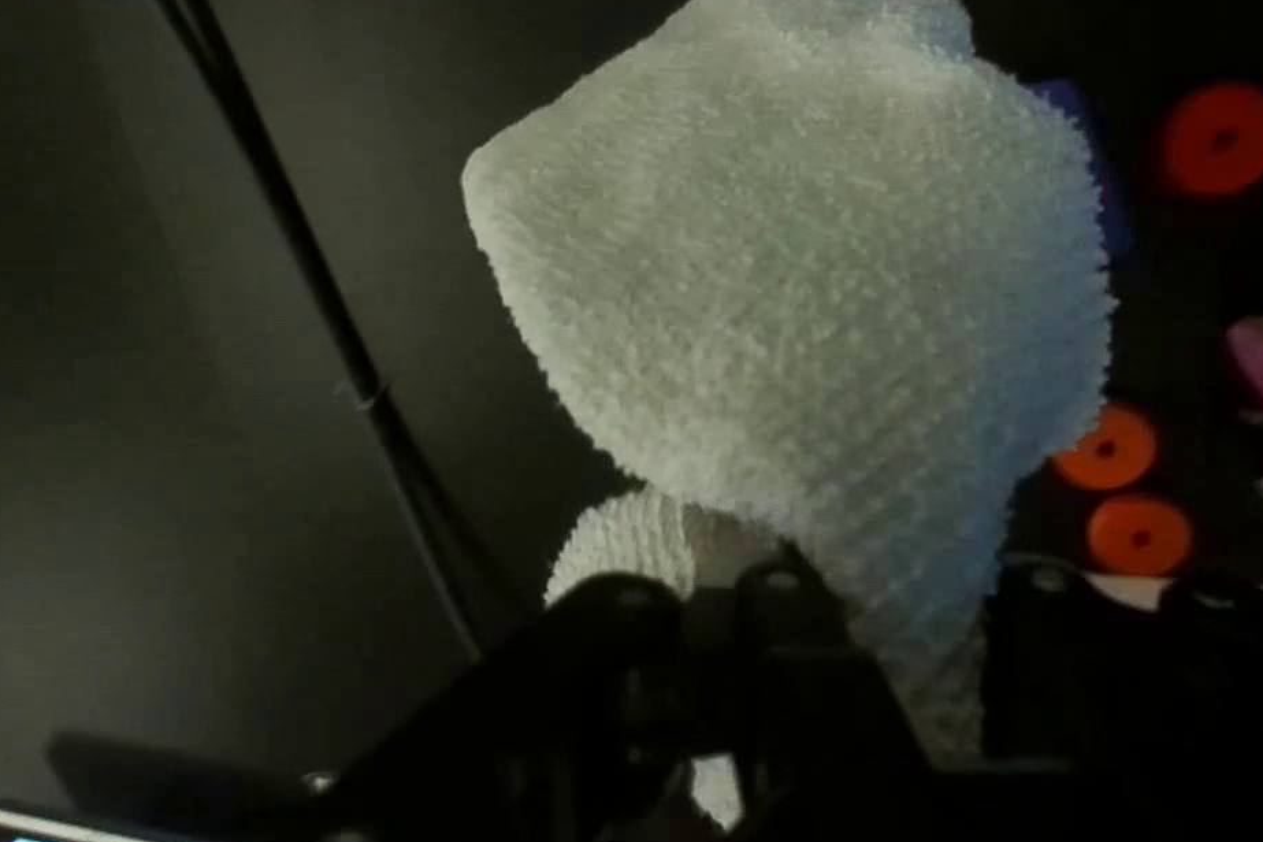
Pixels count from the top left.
Operator: what depth is the white terrycloth towel at
Robot: Maybe 0.132 m.
Operator: What's the depth of the orange-red disc at x=1140, y=530 in this frame?
Robot: That's 0.399 m.
Operator: Determine whether the orange-red disc at x=1140, y=530 is wider than 0.096 m. Yes or no?
Robot: No
Operator: The white terrycloth towel at x=891, y=321 to the orange-red disc at x=1140, y=530, how far?
Robot: Straight line: 0.316 m.
